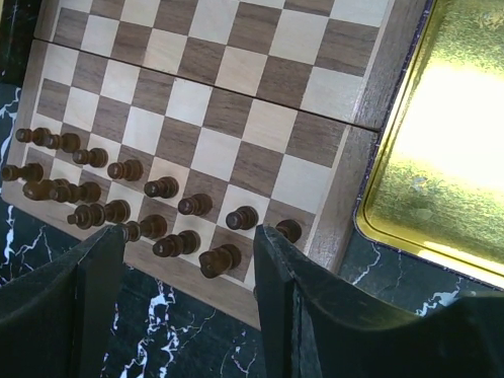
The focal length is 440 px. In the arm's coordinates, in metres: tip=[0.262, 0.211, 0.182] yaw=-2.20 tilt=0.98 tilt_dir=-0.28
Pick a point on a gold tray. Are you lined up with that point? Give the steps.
Gold tray: pixel (501, 189)
Spot straight below the gripper: (295, 214)
Error right in the picture ≈ 0.113 m
Error up in the picture ≈ 0.015 m
Picture right, in the arm's axes = (cos(yaw), sin(yaw)) = (cos(-2.20), sin(-2.20)) = (-0.589, -0.808)
Picture up, in the arm's axes = (-sin(yaw), cos(yaw)) = (0.808, -0.589)
Move = error right × picture right + error up × picture up = 0.113 × (-0.589, -0.808) + 0.015 × (0.808, -0.589) = (-0.054, -0.100) m
Target = tip + move = (0.262, 0.211) + (-0.054, -0.100) = (0.208, 0.111) m
Distance to move = √((-0.054)² + (-0.100)²) = 0.114 m
Lined up (within 0.02 m)? 0.114 ≥ 0.02, so no
